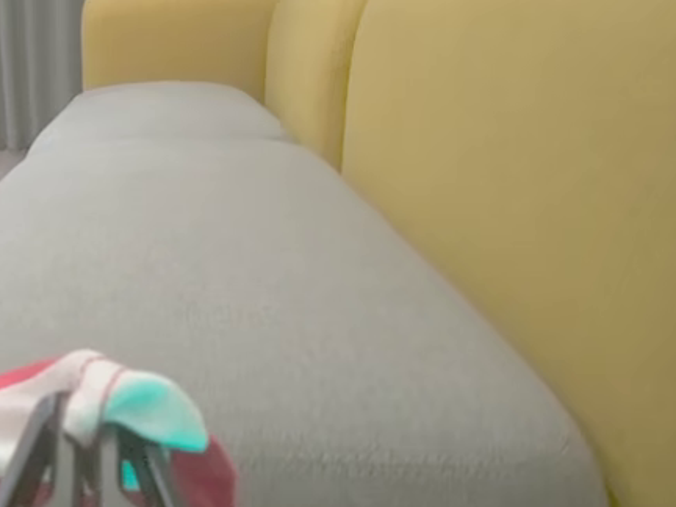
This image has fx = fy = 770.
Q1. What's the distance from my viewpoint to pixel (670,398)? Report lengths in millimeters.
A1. 521

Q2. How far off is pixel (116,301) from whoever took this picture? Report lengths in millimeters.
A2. 584

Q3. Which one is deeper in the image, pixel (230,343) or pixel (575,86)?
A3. pixel (575,86)

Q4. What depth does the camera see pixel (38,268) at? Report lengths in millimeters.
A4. 648

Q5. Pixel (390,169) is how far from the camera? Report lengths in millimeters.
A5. 1158

